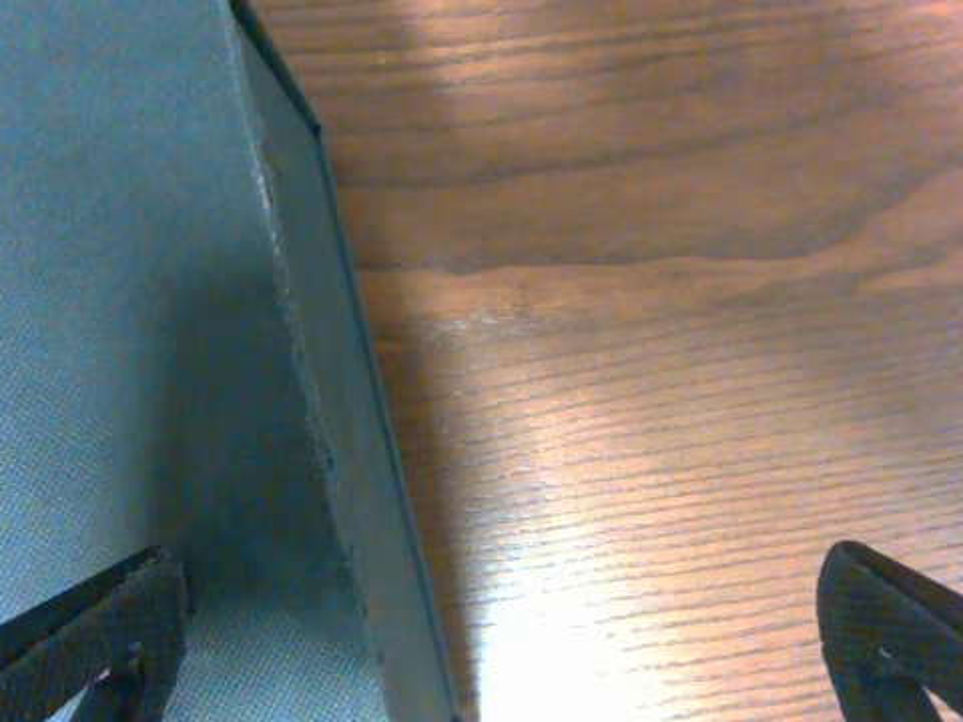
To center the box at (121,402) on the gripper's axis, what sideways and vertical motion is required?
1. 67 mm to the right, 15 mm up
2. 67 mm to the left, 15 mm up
2. 67 mm to the left, 15 mm up
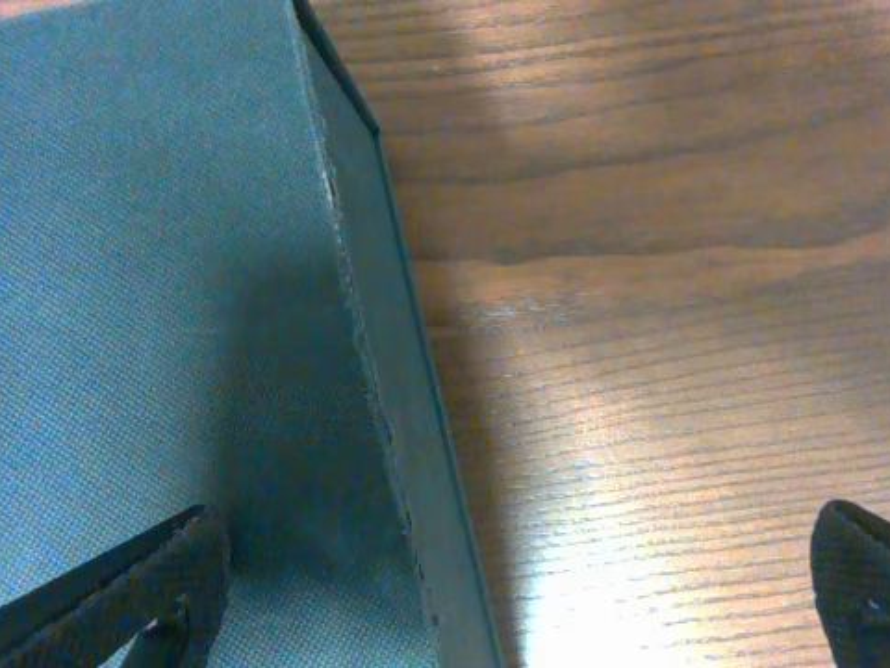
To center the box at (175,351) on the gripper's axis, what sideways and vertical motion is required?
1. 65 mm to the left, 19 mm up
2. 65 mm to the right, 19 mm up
1. 65 mm to the left, 19 mm up
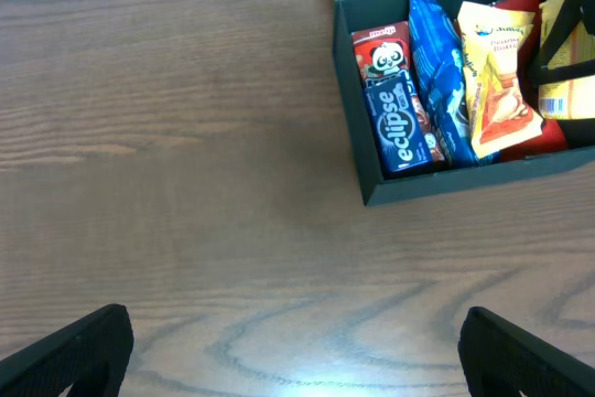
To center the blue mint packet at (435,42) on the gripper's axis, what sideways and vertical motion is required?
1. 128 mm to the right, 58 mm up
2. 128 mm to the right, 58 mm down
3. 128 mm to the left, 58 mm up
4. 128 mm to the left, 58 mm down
1. 128 mm to the right, 58 mm up
